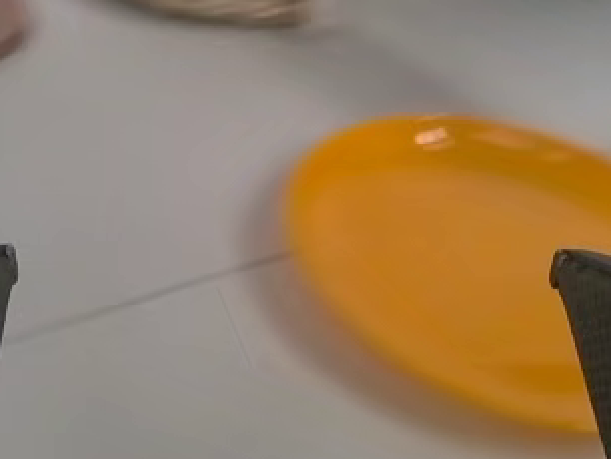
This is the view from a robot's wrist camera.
Query: What's the camera depth reading for the spot at pixel (x=351, y=281)?
Result: 32 cm
Query: What's the camera depth reading for the spot at pixel (x=593, y=355)?
Result: 10 cm
Query: What's the camera depth reading for the spot at pixel (x=357, y=299)?
Result: 31 cm
Query: What's the camera depth reading for the spot at pixel (x=369, y=129)?
Result: 40 cm
Query: What's the camera depth reading for the spot at pixel (x=327, y=29)?
Result: 55 cm
Query: What's the camera depth reading for the spot at pixel (x=61, y=315)?
Result: 29 cm
Query: distance camera the spot at pixel (x=243, y=303)
Result: 31 cm
Query: How far apart are the spot at pixel (x=61, y=315) and the spot at pixel (x=327, y=29) in real space, point to point?
Result: 33 cm
